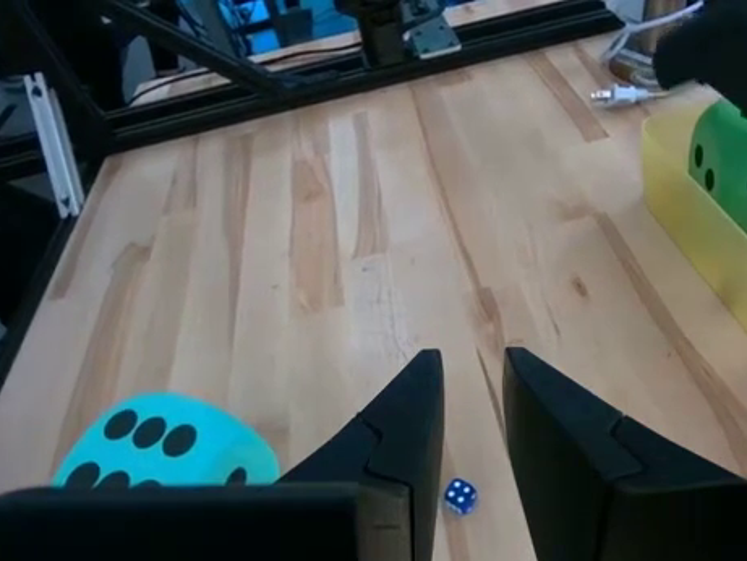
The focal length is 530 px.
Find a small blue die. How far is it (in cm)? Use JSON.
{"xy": [459, 495], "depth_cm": 28.8}
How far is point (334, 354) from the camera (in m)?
0.375
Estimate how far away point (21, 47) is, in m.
0.527
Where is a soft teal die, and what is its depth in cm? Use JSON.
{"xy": [164, 440], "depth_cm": 25.5}
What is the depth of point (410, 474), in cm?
6.1
